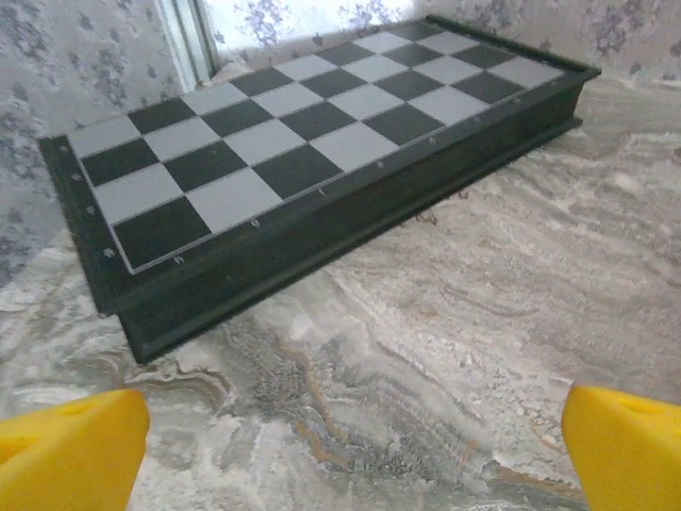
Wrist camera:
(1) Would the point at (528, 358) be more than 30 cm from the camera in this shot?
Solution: No
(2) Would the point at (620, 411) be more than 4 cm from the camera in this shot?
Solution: Yes
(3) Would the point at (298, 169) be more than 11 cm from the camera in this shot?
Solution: Yes
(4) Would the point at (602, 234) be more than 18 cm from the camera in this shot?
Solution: Yes
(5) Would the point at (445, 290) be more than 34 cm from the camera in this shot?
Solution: No
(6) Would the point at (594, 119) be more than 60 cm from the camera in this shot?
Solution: No
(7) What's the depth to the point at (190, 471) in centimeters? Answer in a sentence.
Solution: Relative to the camera, the point at (190, 471) sits at a depth of 16.7 cm.
